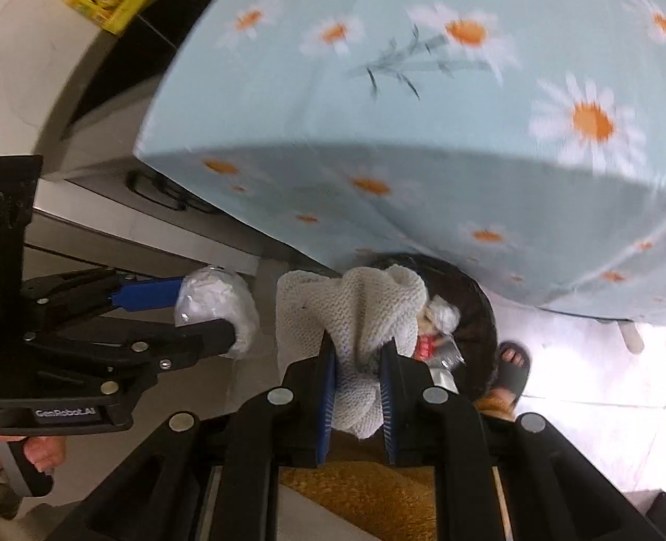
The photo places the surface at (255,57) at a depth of 6.8 in.
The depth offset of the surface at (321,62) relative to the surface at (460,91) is 1.3 in.
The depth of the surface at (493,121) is 4.2 in.
